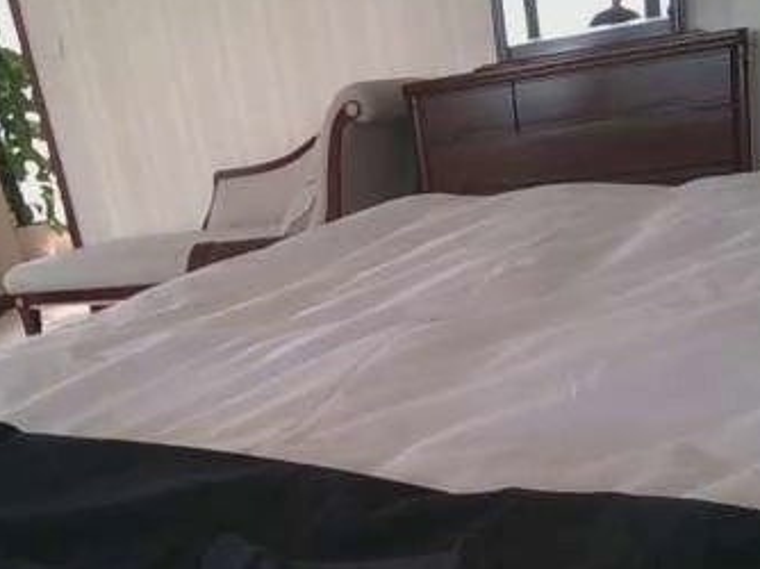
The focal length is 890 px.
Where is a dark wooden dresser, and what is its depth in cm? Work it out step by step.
Pixel: (649, 112)
Endpoints: (419, 150), (747, 98)
Size in pixels = √((747 - 419)² + (150 - 98)²) = 332 px
Actual size ≈ 112.3 cm
Depth = focal length × actual size / size in pixels = 890 × 112.3 / 332 = 301.0 cm
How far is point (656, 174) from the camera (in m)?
2.948
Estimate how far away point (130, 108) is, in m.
4.207
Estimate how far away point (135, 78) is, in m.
4.140
